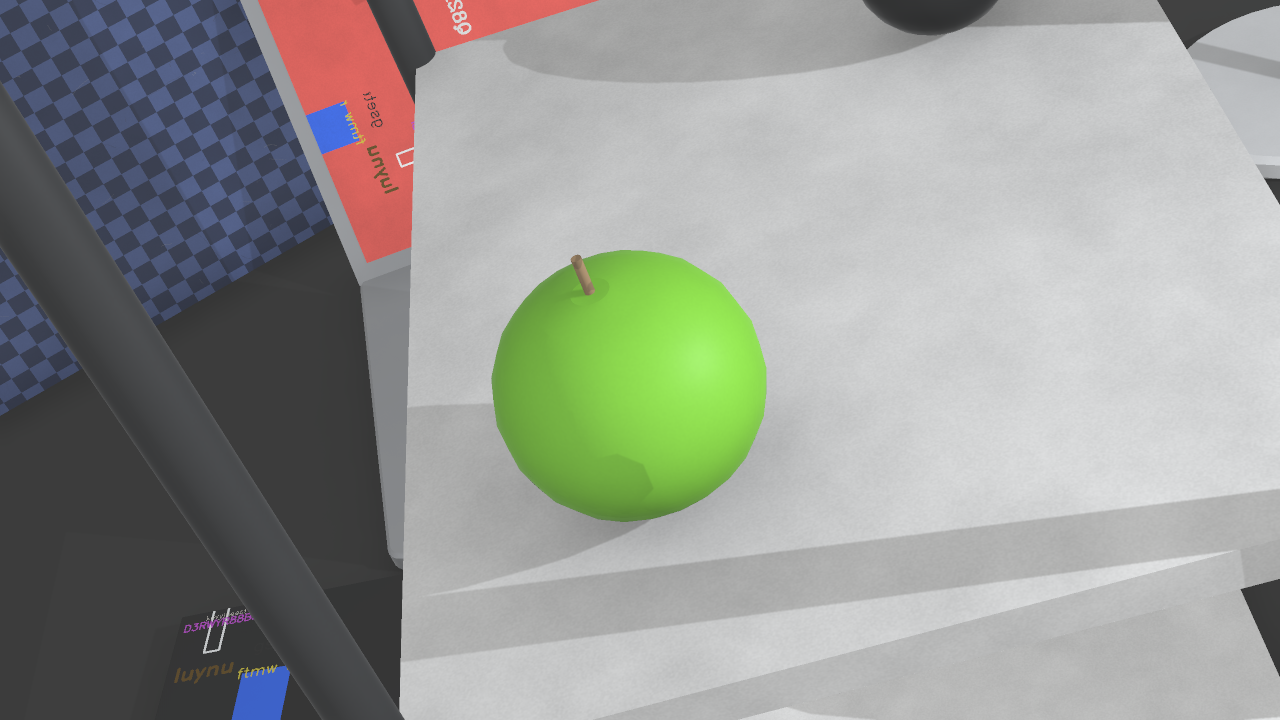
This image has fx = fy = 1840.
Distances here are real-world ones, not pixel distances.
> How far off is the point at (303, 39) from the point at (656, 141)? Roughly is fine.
490 mm.
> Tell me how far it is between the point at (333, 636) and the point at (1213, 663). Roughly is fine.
421 mm.
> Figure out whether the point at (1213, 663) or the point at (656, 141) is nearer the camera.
The point at (656, 141).
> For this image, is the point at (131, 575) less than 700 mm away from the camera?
No.
